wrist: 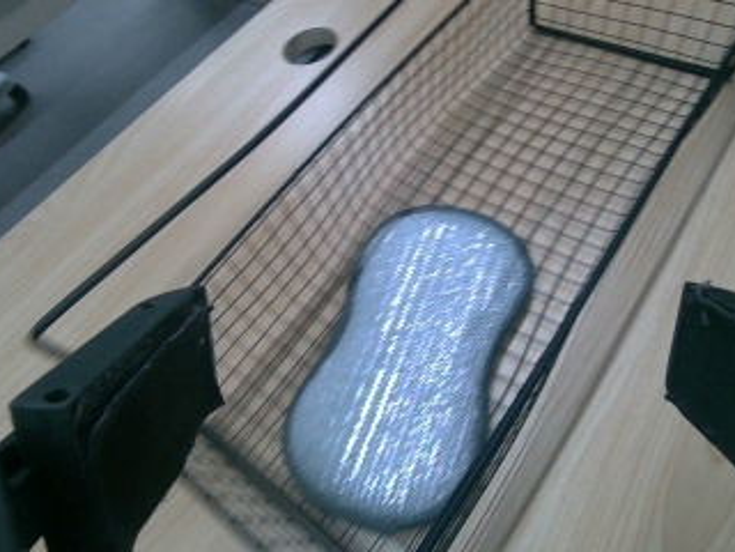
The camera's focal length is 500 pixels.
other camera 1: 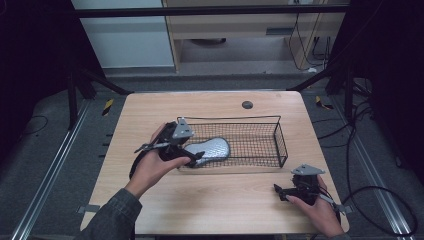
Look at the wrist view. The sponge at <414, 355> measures 0.083 m across.
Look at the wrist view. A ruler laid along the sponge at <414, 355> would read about 0.169 m.
